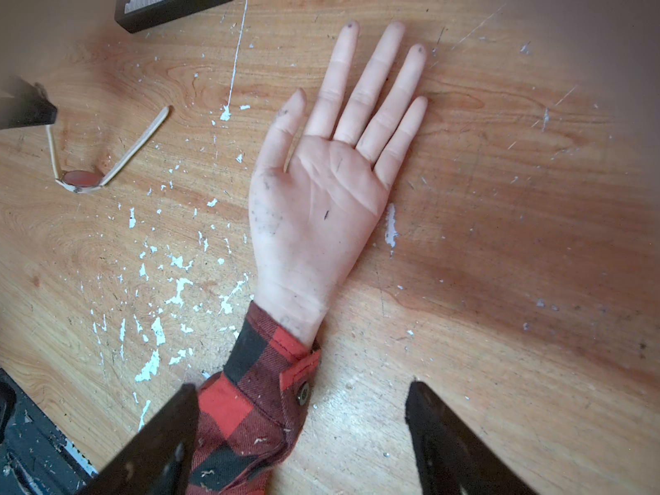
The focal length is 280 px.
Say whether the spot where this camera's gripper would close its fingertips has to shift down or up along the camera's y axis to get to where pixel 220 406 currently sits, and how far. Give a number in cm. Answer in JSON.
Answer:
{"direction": "down", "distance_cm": 3.8}

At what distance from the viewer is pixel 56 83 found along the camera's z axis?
32.6 centimetres

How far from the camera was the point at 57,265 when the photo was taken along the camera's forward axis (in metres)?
0.297

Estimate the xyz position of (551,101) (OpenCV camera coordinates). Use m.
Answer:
(0.129, -0.081, 0.176)

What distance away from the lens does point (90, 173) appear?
291mm

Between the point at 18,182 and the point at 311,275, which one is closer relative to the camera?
the point at 311,275

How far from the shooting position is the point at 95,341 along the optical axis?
0.269 metres

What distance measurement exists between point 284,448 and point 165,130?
279 mm

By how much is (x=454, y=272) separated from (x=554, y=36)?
0.144 metres

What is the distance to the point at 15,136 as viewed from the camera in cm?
34.6

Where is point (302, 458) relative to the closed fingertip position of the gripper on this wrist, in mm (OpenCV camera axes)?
(-12, 92, 105)

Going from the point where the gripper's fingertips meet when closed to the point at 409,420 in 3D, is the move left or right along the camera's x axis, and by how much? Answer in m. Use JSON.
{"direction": "right", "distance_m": 0.036}

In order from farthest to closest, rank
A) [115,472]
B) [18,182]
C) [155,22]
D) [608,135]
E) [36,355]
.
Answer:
1. [18,182]
2. [36,355]
3. [155,22]
4. [608,135]
5. [115,472]

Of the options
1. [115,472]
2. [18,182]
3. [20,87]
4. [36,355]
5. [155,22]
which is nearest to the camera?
[115,472]

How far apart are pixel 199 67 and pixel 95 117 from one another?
156mm

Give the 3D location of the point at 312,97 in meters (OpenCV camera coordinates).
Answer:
(-0.015, -0.112, 0.219)

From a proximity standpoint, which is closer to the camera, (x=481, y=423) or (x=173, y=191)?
(x=481, y=423)

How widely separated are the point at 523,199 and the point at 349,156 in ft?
0.346

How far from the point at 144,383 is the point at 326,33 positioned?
1.081 ft

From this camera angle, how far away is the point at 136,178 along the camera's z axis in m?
0.269

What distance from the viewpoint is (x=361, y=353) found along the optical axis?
19.5 cm

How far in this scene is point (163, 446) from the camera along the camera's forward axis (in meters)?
0.070

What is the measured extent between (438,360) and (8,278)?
0.512 m

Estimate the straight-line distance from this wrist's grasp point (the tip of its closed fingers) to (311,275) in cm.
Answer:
8.0

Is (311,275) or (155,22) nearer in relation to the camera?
(311,275)

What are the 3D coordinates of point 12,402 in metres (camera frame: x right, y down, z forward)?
(-0.387, 0.177, 0.303)

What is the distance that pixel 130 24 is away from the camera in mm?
275
